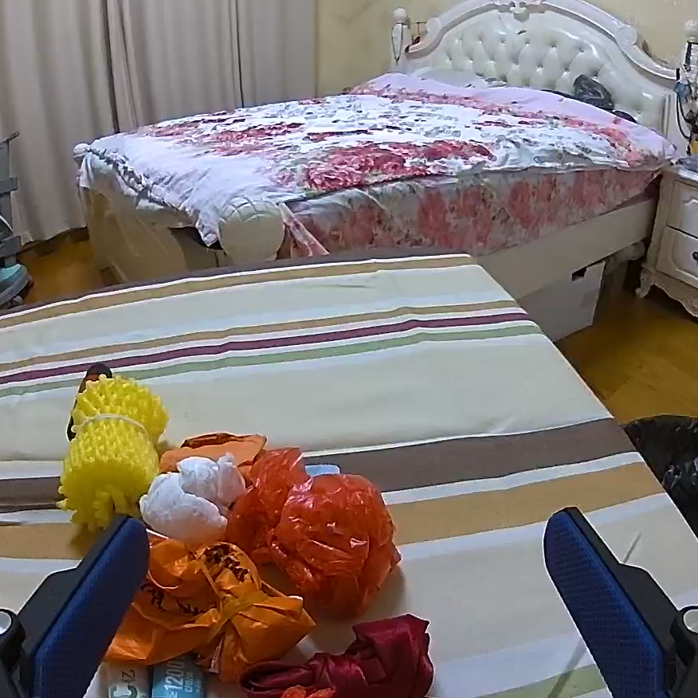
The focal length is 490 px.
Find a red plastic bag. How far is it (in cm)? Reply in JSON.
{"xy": [331, 539], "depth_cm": 16.8}
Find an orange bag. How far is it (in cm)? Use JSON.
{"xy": [202, 601], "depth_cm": 16.2}
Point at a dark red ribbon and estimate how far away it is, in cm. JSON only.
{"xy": [384, 672], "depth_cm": 14.0}
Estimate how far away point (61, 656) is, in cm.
6.3
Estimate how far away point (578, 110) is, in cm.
145.8
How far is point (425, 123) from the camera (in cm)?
126.5
